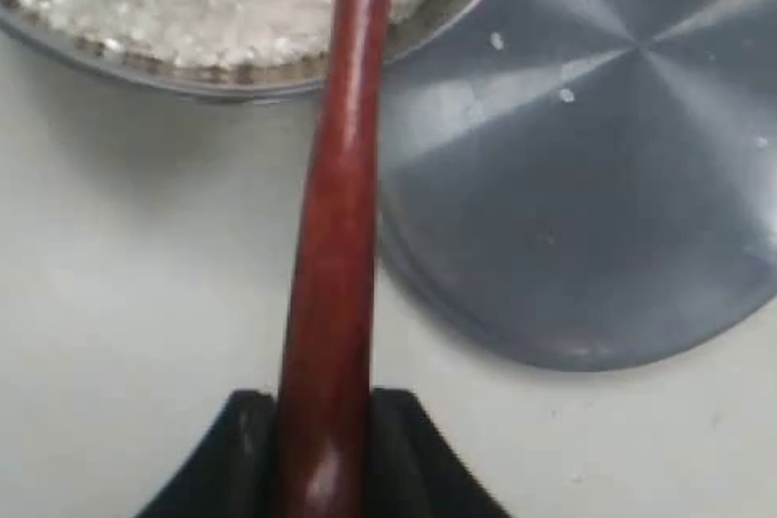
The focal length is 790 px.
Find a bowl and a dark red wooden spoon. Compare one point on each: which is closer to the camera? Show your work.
Bowl: pixel (246, 84), depth ≈ 14.7 cm
Dark red wooden spoon: pixel (325, 369), depth ≈ 10.7 cm
Comparison: 10.7 < 14.7
Closer: dark red wooden spoon
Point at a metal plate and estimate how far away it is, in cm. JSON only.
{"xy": [610, 182], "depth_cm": 25.2}
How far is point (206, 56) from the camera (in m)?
0.148
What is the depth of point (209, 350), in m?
0.220
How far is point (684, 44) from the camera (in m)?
0.247
